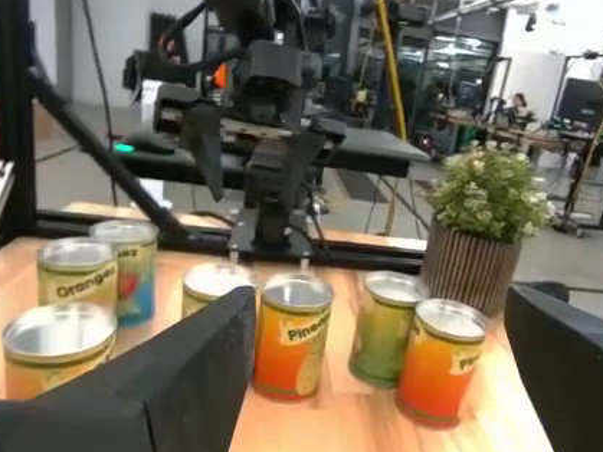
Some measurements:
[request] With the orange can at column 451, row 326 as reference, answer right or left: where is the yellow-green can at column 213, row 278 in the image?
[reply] left
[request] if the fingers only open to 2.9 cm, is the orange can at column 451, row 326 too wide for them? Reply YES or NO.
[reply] YES
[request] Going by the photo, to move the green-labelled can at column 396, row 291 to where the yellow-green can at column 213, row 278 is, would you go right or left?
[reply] left
